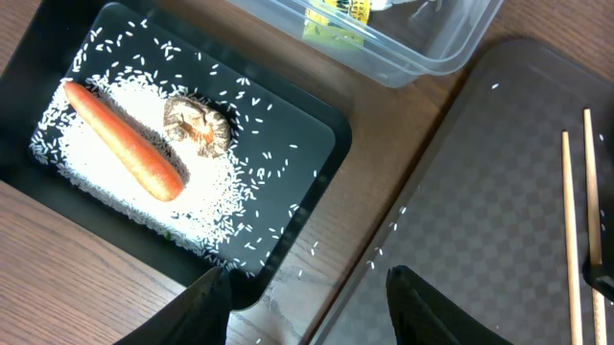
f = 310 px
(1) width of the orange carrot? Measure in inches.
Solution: 1.0 inches
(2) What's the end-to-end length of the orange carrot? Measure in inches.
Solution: 5.4 inches
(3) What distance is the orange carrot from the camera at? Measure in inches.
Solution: 10.2 inches
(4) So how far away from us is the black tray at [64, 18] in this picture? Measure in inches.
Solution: 10.4 inches
